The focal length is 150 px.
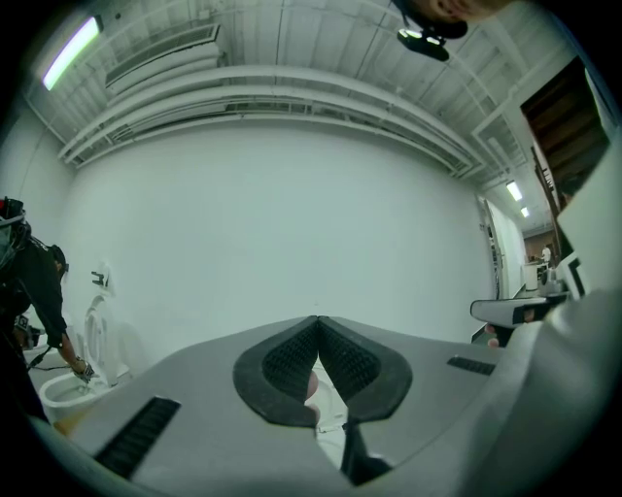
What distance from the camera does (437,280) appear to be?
104.3 cm

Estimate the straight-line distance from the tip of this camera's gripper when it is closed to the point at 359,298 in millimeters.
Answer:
868

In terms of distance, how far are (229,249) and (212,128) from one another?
1.26 metres

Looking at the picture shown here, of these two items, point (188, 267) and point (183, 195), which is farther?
point (183, 195)

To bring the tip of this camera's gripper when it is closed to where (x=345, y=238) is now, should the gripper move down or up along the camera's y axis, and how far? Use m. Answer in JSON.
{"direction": "up", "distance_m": 0.113}

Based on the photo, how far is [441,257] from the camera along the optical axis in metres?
1.12

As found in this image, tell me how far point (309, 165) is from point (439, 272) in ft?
4.79

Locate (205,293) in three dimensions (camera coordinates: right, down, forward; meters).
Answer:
(-0.613, 0.269, 0.720)

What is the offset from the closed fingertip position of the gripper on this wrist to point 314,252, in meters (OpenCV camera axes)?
(0.008, -0.018, 0.791)

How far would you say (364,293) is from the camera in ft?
2.94

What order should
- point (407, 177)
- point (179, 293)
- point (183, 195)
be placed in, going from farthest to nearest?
point (407, 177) > point (183, 195) > point (179, 293)

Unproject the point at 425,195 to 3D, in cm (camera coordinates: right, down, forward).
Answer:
(119.1, -54.4, 127.4)

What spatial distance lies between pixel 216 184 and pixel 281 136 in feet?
2.34

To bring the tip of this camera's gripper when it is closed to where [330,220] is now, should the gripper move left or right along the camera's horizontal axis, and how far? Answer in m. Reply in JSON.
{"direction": "right", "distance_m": 0.121}

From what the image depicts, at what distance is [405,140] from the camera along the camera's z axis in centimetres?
123.4

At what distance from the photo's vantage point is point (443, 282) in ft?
3.45

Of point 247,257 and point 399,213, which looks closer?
point 247,257

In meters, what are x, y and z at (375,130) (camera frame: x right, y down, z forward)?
(0.635, -1.165, 1.166)

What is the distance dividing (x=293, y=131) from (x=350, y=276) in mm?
1349

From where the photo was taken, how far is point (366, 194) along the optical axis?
43.39 inches

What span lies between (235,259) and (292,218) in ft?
1.40

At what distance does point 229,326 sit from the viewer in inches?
27.71

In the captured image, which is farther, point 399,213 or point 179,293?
point 399,213

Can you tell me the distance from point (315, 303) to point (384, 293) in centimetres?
48.4

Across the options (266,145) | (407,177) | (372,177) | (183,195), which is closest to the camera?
(183,195)

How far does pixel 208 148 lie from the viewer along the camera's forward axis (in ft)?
3.13

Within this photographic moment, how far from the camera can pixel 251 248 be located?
83.6cm
